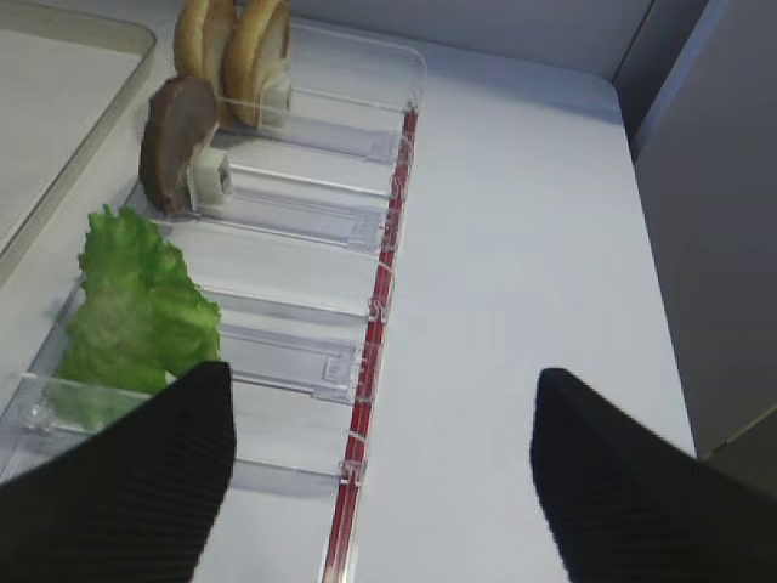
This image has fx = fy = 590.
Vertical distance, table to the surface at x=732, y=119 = 3cm
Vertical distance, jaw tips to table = 21cm
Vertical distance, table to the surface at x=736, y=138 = 2cm
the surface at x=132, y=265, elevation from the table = 8cm
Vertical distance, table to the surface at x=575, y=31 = 4cm
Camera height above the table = 32cm
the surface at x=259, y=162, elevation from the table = 0cm
